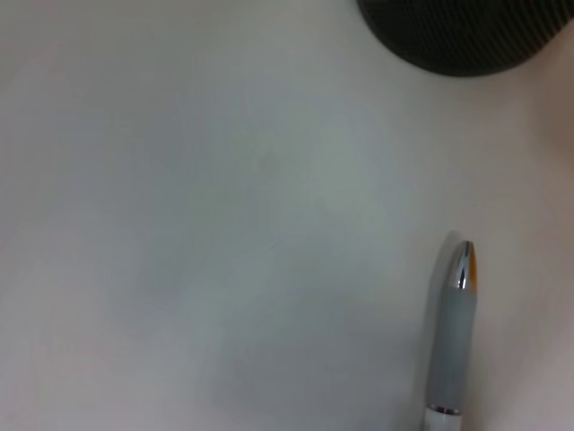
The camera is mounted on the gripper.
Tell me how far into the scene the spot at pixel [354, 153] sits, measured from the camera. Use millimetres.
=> 191
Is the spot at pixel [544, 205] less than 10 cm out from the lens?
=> No.
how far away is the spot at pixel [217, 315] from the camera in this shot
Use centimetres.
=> 18.8
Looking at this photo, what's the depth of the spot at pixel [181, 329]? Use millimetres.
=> 188
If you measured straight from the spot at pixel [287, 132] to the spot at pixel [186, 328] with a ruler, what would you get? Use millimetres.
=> 77
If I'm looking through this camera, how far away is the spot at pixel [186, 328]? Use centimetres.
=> 18.8
